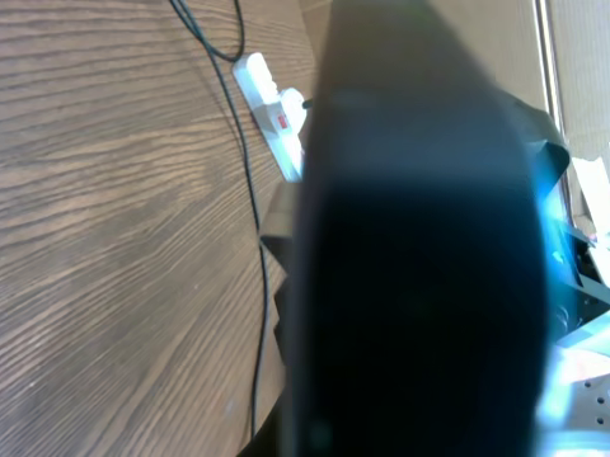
estimated depth of the point at (130,258): 32.1 centimeters
farthest of the point at (272,135) and the point at (89,338): The point at (272,135)
camera range to the point at (243,259): 46.4 centimeters
the point at (262,76) depth from viewpoint: 54.4 centimeters
farther from camera (the point at (252,150) vs the point at (477,50)): The point at (477,50)
the point at (130,258) to the point at (272,135) dist: 29.9 centimeters
